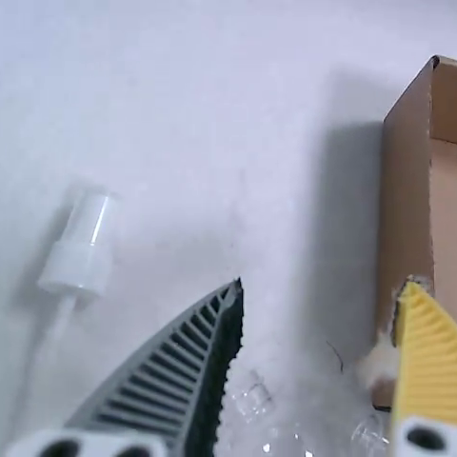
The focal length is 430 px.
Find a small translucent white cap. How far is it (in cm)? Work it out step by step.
Pixel: (77, 270)
Edges: (68, 294), (110, 193)
Span in pixels = sqrt((110 - 68)**2 + (294 - 193)**2) = 109 px
Actual span ~ 4.7 cm
Distance = focal length * actual span / span in pixels = 430 * 4.7 / 109 = 18.5 cm
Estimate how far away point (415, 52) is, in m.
0.283
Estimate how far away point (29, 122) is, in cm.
20.3
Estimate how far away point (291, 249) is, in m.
0.208
